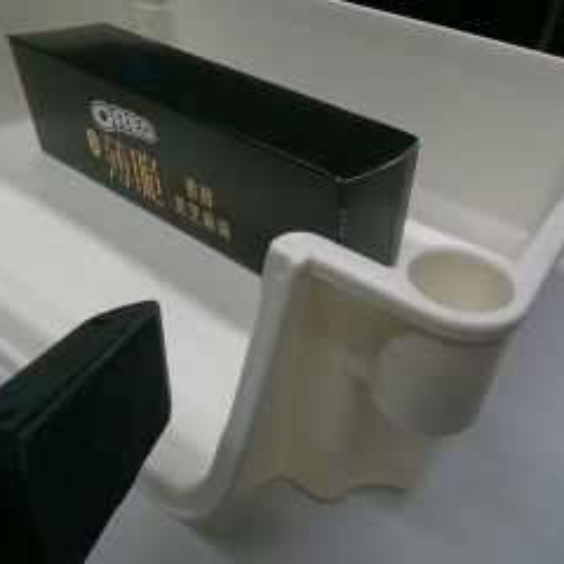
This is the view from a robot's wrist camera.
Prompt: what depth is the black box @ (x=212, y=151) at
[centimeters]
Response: Approximately 17.8 cm.

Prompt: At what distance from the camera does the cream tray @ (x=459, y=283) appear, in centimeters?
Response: I'd estimate 8.2 cm.

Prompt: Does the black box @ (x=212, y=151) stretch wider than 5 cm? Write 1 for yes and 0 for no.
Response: 1

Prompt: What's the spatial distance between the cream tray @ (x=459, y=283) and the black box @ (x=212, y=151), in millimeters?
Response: Best guess: 126 mm.

